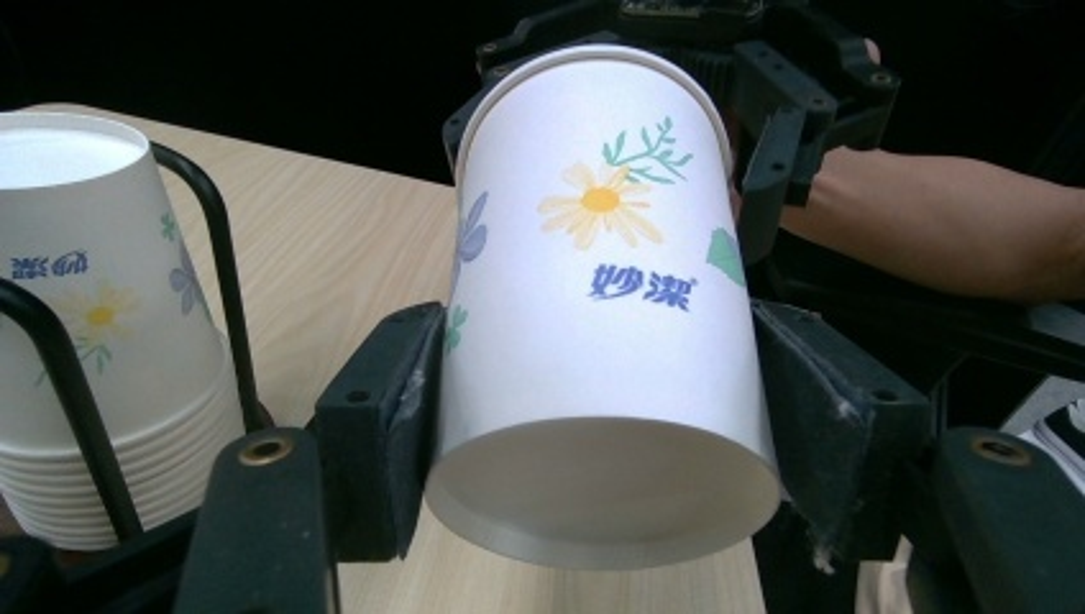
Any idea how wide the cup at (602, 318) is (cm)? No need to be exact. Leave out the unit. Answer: 4
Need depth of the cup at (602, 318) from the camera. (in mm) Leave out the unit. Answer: 67
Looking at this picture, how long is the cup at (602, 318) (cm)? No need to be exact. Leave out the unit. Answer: 9
